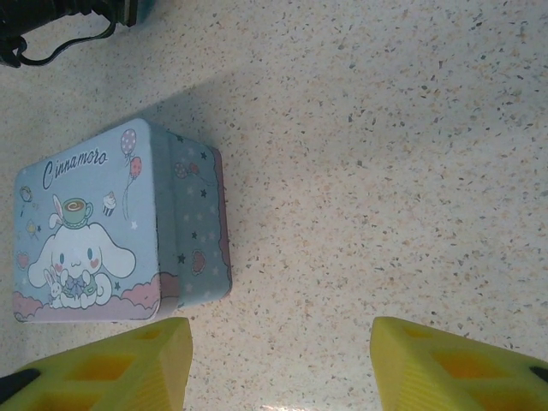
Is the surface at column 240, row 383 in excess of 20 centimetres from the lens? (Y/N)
Y
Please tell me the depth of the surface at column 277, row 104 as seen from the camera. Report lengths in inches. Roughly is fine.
10 inches
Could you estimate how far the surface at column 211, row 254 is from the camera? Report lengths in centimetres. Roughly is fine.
24 centimetres
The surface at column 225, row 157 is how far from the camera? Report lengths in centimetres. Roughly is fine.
27 centimetres
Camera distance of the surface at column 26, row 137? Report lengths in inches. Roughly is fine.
17 inches
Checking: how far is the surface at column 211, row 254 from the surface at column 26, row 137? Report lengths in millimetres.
371 millimetres
